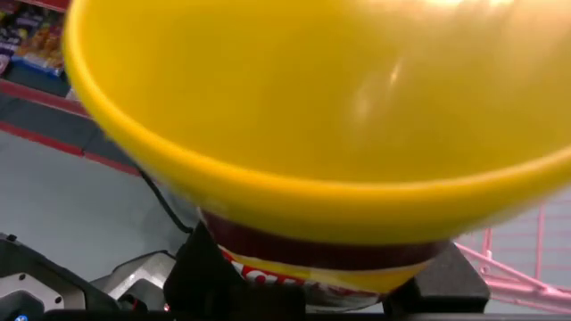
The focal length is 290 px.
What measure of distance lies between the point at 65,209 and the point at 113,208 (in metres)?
0.188

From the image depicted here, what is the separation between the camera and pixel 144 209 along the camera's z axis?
3.744 ft

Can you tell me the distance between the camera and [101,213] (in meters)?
1.141

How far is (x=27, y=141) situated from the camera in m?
1.235

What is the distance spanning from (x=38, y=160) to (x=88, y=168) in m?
0.216

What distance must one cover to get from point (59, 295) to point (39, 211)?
3.368 feet

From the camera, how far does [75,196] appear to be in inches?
45.80

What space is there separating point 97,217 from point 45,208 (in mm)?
218

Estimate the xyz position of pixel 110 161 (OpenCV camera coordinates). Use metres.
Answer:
(-0.676, 0.003, 1.152)

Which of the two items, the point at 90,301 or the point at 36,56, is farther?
the point at 36,56

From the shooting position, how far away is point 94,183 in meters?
1.179

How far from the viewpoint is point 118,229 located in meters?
1.118

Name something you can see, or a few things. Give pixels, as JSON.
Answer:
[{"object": "yellow lid", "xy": [339, 98]}]

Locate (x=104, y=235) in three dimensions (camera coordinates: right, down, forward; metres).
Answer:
(-0.672, 0.283, 1.111)

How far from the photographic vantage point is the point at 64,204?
1.155 metres

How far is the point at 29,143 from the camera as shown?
123.2cm

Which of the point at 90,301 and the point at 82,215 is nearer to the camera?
the point at 90,301
